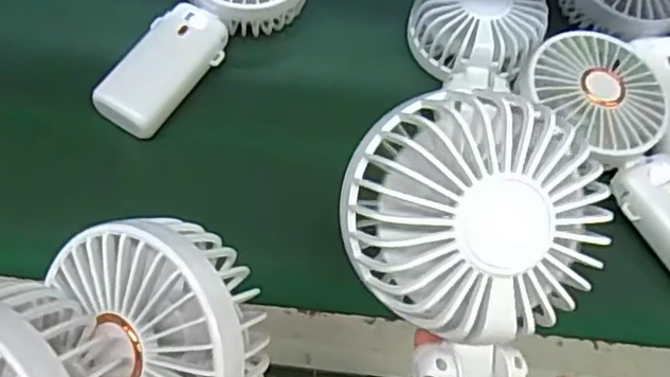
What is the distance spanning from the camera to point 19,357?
7.43 inches

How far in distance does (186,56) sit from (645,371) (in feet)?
1.038

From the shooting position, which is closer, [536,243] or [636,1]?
[536,243]

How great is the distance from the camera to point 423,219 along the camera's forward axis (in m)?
0.230

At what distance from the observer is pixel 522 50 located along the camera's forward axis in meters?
0.450

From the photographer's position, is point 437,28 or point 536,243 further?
point 437,28

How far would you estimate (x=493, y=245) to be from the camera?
0.229 m

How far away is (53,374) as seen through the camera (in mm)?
192

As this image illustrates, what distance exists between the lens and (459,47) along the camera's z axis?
44.7cm

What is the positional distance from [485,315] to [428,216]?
0.121 feet

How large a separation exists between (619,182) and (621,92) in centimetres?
5.5

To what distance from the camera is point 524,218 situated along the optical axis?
23.1 centimetres

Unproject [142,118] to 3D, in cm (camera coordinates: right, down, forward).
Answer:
(-11.7, -4.3, 39.4)

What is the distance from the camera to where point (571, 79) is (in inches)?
17.12

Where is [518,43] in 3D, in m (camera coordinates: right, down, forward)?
(0.116, -0.094, 0.449)

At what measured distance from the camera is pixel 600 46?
0.449 meters

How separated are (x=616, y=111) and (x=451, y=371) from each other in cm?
25.1

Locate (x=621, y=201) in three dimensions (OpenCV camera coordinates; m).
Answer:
(0.168, 0.007, 0.427)

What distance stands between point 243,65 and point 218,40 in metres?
0.028

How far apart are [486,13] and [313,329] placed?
0.233m
